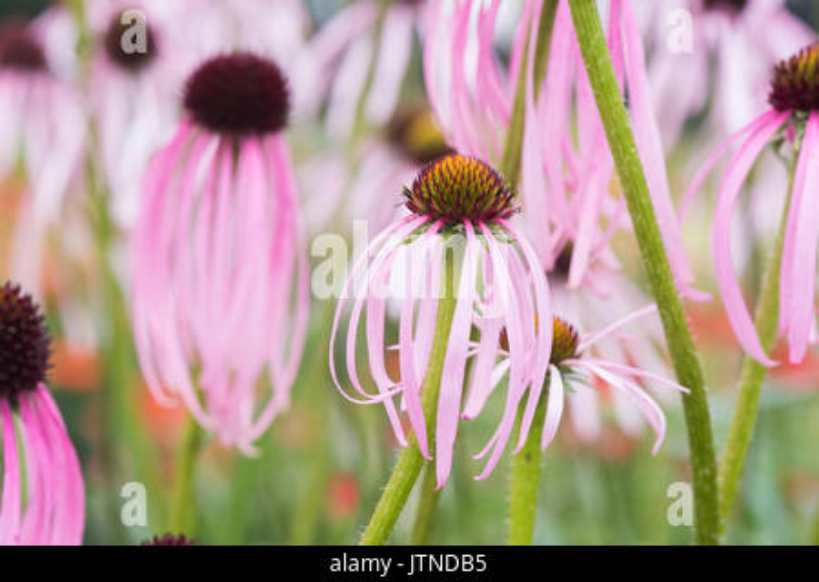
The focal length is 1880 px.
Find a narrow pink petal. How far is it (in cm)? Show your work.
Location: (725, 239)
Edges: (745, 350), (759, 126)
Size in pixels = √((759 − 745)² + (350 − 126)²) = 224 px
Physical size ≈ 5.0 cm
Depth = focal length × physical size ÷ size in pixels = 1880 × 5.0 ÷ 224 = 42.0 cm
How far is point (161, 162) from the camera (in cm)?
52.4
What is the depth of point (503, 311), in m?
0.386
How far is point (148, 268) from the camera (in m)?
0.519
